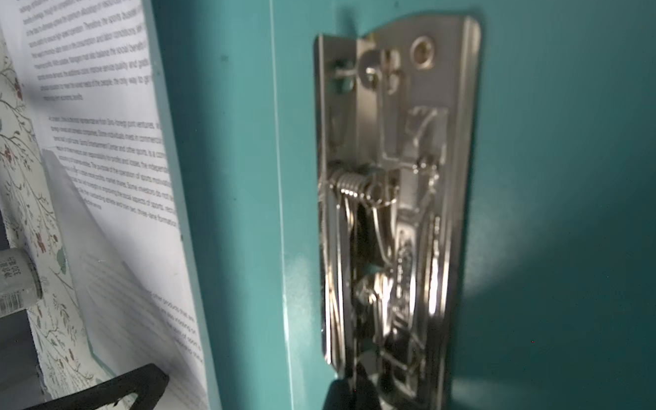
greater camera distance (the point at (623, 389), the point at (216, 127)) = point at (216, 127)
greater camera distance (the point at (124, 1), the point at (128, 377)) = point at (128, 377)
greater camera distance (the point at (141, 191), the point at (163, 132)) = point at (141, 191)
